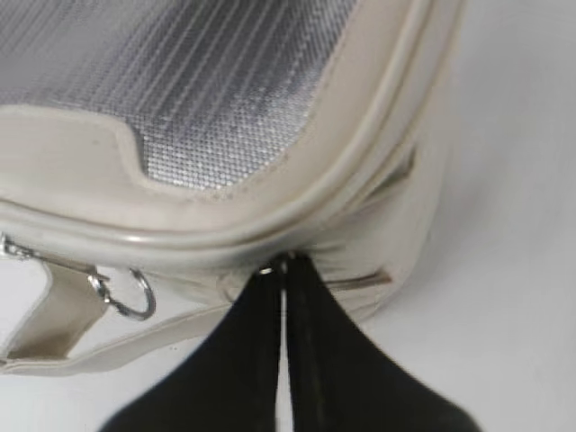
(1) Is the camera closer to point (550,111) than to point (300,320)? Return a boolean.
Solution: False
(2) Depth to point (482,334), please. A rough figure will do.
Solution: Looks like 17 cm.
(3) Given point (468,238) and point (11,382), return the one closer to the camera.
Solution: Looks like point (468,238).
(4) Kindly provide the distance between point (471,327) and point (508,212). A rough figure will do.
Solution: Close to 5 cm.
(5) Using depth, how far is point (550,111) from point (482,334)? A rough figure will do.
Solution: approx 9 cm
